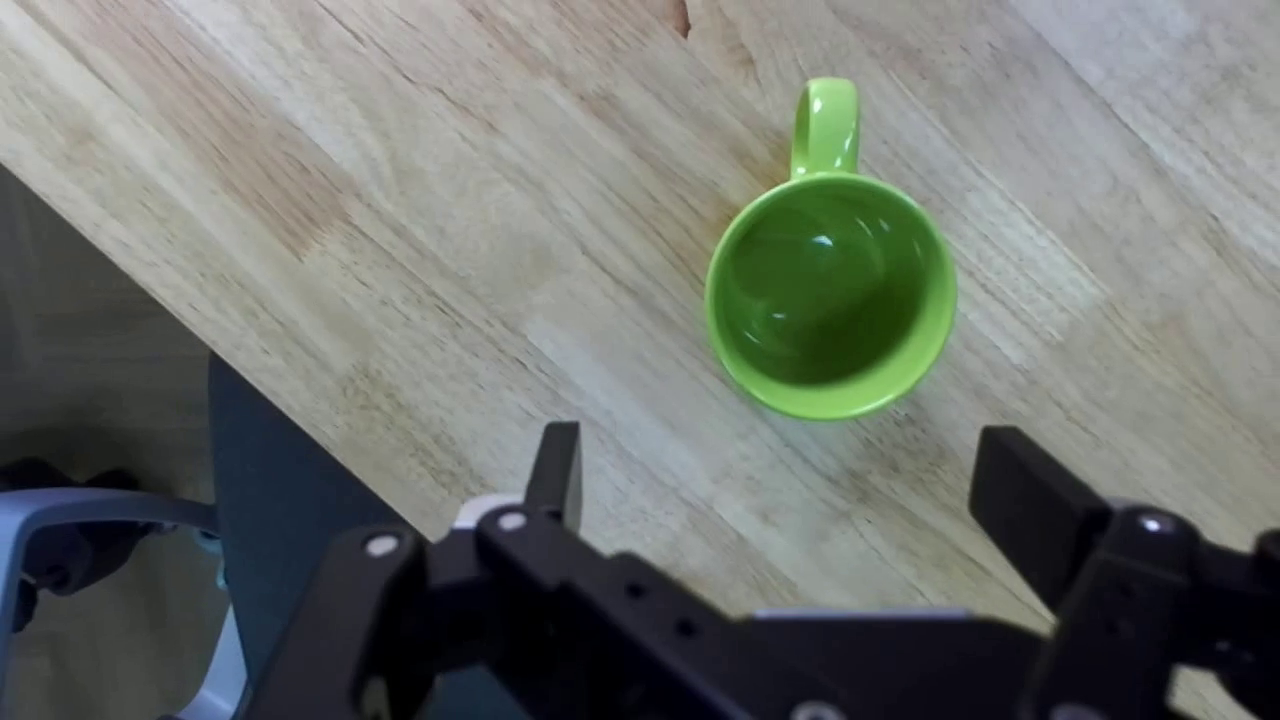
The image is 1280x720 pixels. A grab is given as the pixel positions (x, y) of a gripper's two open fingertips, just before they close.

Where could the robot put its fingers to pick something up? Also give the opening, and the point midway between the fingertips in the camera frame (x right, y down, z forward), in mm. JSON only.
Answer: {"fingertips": [[726, 386], [773, 159]], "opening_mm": 90, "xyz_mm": [41, -34, 286]}

